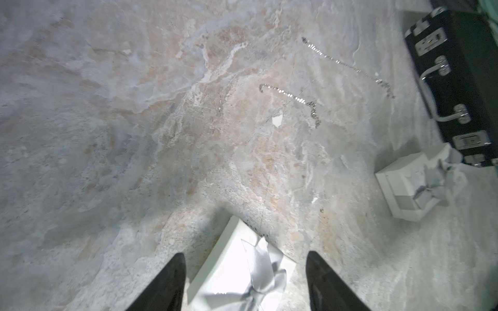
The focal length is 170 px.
the bow seen at (268, 282) vert. offset from the tool axis, wrist cam: Down: 3 inches
L/R of the bow seen at (268, 282) w.r.t. gripper: Right
